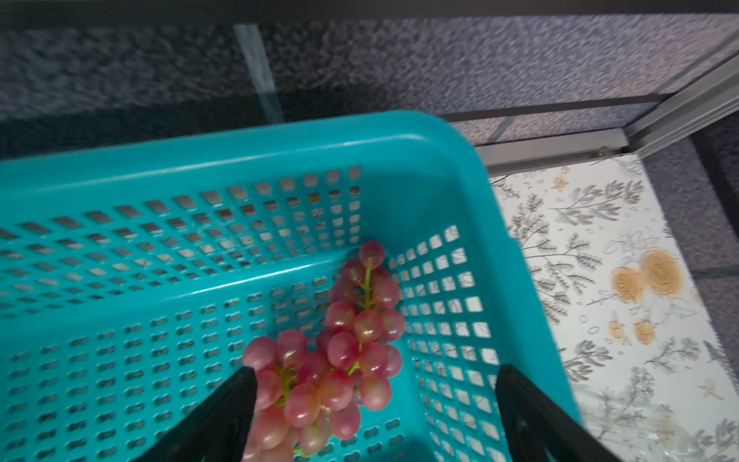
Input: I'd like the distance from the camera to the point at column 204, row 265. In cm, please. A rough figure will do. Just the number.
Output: 17
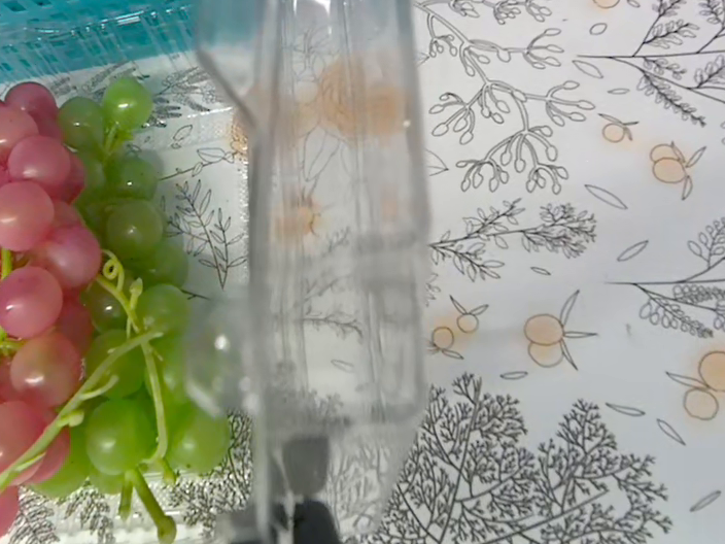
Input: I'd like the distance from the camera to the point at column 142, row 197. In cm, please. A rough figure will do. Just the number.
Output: 25
